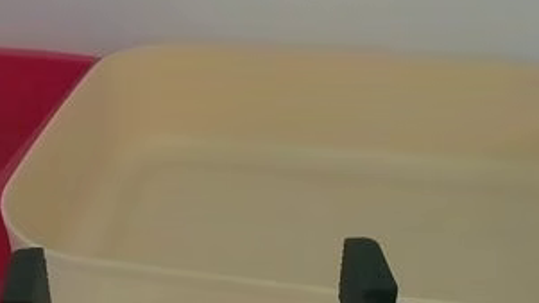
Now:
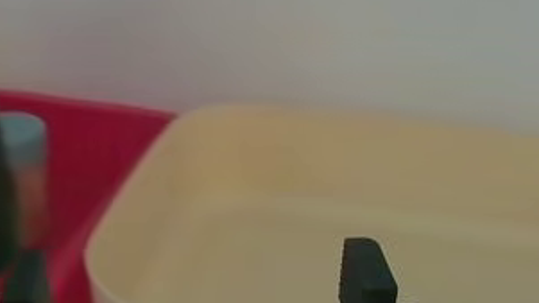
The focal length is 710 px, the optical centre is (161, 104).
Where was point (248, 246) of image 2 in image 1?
[179, 188]
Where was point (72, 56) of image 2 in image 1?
out of view
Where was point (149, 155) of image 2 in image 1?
[71, 97]
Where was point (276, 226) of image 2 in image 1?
[208, 166]
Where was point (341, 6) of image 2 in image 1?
out of view
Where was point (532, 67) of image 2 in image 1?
out of view
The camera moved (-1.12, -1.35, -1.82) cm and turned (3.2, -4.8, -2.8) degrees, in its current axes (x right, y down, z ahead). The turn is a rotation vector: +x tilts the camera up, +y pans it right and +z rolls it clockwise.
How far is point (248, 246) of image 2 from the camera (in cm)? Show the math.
Match in image 1: (179, 188)
Lens distortion: small
With the camera's turn undone = (179, 188) rotated by (-3.2, 4.8, 2.8) degrees = (234, 231)
Disparity in y = 231 − 246 = -15 px
Pixels from centre = 231 − 104 = 127 px
Depth = (focal length × move down − pixels from centre × move ahead) / disparity = (710 × (-1.35) − 127 × (-1.82)) / (-15) = (-958.5 − (-231.14)) / (-15) = -727.36 / (-15) = 48.5 cm
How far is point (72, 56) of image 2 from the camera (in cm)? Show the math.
Match in image 1: out of view, so can't triangulate
Depth ≈ 59.0 cm
